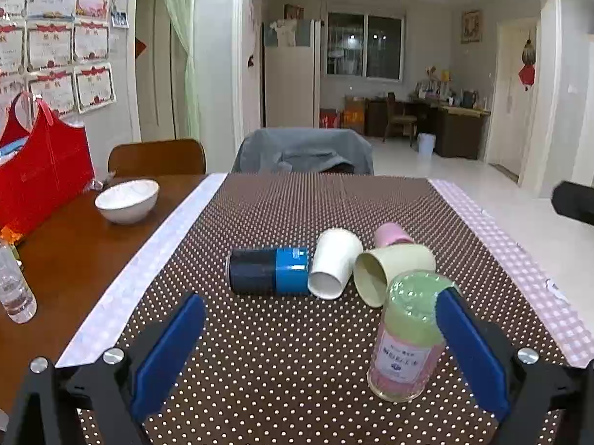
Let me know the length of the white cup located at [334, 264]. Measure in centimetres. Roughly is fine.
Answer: I'd say 11 centimetres.
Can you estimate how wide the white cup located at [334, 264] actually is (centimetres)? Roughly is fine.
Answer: About 6 centimetres.
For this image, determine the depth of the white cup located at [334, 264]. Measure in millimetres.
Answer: Estimated at 398 millimetres.
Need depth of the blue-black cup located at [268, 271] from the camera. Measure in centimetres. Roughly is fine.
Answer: 39 centimetres from the camera.
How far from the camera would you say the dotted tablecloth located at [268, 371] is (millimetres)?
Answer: Approximately 298 millimetres.
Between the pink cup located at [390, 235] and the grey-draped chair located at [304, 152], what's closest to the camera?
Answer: Pretty sure it's the pink cup.
